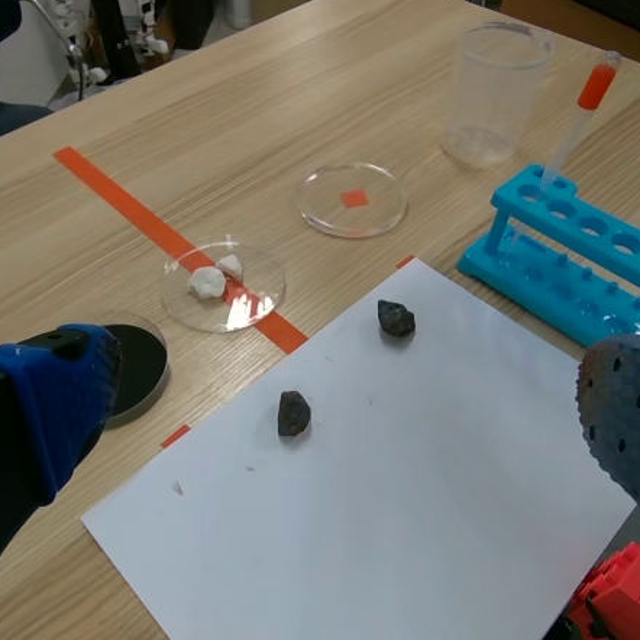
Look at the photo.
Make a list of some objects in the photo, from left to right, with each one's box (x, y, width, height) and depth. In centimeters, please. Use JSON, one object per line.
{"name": "clear petri dish", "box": [85, 310, 84, 117], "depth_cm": 37.0}
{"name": "black round lid", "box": [106, 324, 62, 92], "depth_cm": 37.7}
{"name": "clear petri dish", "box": [161, 237, 124, 96], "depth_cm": 41.1}
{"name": "white rock", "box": [188, 266, 38, 34], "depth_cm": 40.6}
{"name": "white rock", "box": [216, 255, 27, 26], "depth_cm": 41.8}
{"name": "dark rock", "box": [278, 391, 33, 46], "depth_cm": 34.1}
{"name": "clear petri dish", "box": [294, 162, 113, 77], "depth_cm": 47.8}
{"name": "dark rock", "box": [378, 300, 38, 37], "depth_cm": 37.9}
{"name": "clear plastic cup", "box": [442, 22, 111, 145], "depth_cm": 43.3}
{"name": "test tube", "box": [504, 51, 119, 213], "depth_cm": 30.4}

